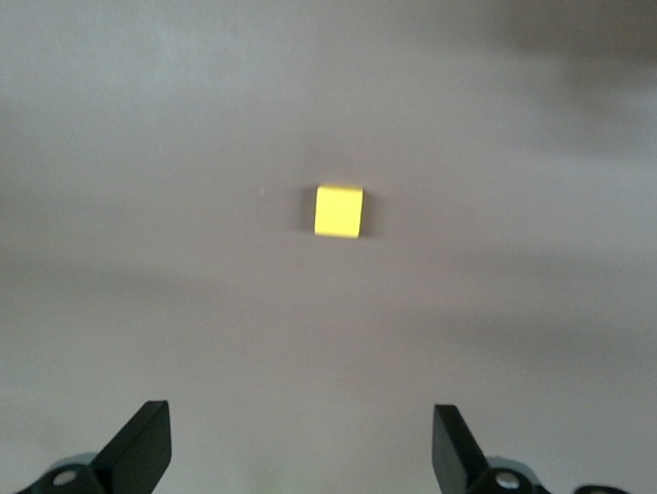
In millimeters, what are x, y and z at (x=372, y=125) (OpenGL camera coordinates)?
(51, 139, -517)

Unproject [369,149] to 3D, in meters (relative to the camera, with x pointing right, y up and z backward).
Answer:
(0.047, 0.114, -0.524)

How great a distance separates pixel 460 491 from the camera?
0.117 m

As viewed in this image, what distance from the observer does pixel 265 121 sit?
0.525m

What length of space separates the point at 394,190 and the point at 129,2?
36.7 cm

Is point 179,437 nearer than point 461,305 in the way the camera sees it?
No

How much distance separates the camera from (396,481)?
632 mm

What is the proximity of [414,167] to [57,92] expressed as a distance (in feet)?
1.421

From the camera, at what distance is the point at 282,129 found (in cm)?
52.6

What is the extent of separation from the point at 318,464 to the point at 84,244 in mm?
439

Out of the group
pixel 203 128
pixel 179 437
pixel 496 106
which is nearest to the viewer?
pixel 496 106

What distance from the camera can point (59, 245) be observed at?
585mm

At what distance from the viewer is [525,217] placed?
52.7cm

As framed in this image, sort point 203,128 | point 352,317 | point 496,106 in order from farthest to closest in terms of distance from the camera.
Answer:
point 352,317
point 203,128
point 496,106

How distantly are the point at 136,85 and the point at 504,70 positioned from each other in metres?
0.421

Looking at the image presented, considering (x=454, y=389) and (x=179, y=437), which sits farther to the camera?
(x=179, y=437)

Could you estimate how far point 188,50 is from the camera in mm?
513

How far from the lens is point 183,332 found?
0.602 metres

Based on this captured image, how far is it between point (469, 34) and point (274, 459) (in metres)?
0.605

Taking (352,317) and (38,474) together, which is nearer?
(352,317)

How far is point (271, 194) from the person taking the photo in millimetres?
546

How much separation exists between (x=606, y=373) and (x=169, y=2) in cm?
69.4

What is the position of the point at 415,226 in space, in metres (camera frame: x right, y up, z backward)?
(0.105, 0.024, -0.541)
